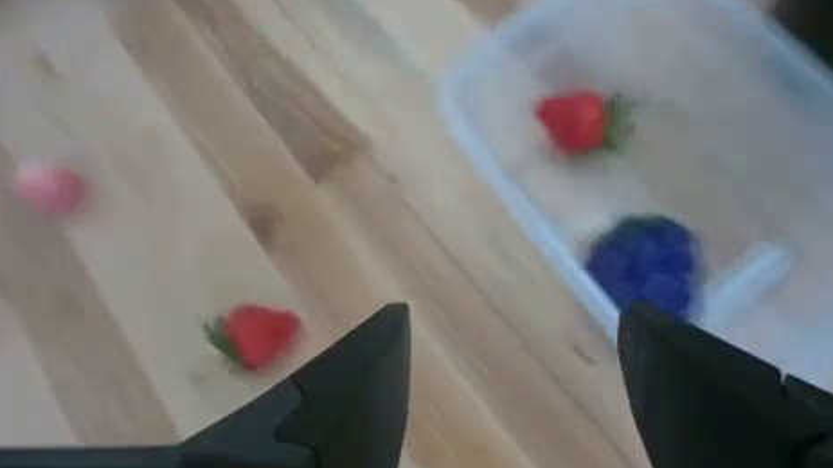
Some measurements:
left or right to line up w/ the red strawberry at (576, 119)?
right
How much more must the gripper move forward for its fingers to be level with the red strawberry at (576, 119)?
18.5 cm
